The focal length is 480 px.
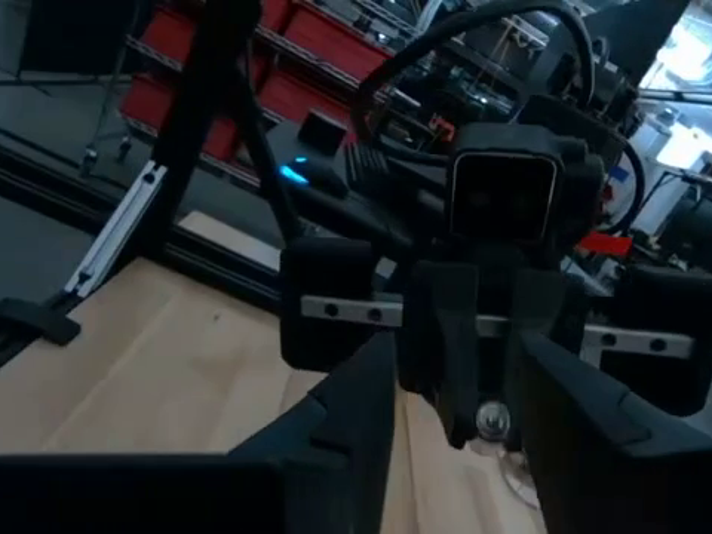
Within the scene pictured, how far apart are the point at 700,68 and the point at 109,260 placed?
16.297 feet

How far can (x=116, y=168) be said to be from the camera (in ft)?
8.543

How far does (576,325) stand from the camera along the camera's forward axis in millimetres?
184

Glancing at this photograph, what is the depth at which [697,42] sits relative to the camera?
3.818 metres

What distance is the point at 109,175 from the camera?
8.310 ft

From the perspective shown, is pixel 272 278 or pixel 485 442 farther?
pixel 272 278

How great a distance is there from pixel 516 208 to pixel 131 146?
9.509 feet

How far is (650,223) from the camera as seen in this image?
441.7cm

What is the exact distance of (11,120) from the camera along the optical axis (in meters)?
2.699

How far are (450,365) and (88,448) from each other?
0.925 feet

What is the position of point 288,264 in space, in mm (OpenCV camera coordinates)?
(-29, -1, 218)

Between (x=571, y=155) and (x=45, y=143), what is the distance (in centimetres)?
302.3

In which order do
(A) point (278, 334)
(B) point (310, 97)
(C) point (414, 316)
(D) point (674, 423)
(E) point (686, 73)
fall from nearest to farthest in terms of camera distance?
1. (D) point (674, 423)
2. (C) point (414, 316)
3. (A) point (278, 334)
4. (B) point (310, 97)
5. (E) point (686, 73)

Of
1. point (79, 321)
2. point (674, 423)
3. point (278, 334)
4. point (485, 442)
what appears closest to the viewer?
point (674, 423)

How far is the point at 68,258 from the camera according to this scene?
0.500m

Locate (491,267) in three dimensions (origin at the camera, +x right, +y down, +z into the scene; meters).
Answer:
(0.059, 0.000, 0.207)

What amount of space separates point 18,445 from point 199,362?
0.153 m

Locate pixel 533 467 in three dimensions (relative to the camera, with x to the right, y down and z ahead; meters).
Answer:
(0.033, 0.037, 0.086)

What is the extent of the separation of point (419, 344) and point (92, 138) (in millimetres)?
2962

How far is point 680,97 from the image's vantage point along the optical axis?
13.168 ft

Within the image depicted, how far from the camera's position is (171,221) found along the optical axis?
0.552m

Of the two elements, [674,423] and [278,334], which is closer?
[674,423]
